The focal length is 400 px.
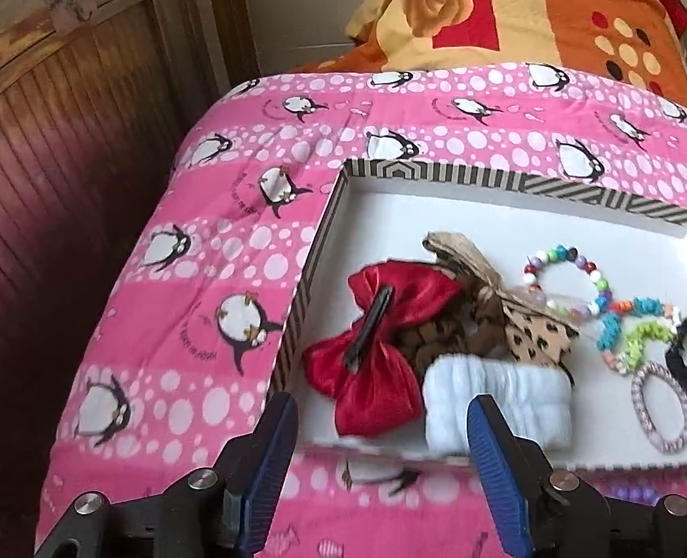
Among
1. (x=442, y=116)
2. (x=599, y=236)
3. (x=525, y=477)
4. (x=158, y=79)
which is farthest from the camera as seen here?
(x=158, y=79)

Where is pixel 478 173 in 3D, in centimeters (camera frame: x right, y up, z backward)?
(10.5, 8.5, -29.8)

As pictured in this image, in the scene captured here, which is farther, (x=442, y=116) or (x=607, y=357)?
(x=442, y=116)

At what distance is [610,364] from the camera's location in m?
0.210

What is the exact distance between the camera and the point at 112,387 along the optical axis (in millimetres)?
238

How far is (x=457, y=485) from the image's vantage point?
0.609 feet

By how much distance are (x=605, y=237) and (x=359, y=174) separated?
0.700 feet

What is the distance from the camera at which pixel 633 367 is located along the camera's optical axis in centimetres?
20.5

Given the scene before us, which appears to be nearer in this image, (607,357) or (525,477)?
(525,477)

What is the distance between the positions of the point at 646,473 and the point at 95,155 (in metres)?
0.601

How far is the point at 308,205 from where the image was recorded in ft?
1.102

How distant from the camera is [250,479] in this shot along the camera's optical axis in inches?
3.03

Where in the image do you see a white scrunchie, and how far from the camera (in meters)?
(536,400), 0.177 meters

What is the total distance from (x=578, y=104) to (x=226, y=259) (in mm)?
410

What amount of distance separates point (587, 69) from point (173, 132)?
605 mm

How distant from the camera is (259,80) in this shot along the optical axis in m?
0.468

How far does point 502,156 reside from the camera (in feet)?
1.158

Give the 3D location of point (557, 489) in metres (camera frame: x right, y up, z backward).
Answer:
(0.043, -0.043, -0.066)

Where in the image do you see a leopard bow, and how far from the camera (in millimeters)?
(536,326), 208 millimeters

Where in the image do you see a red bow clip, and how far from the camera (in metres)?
(378, 338), 0.215 metres
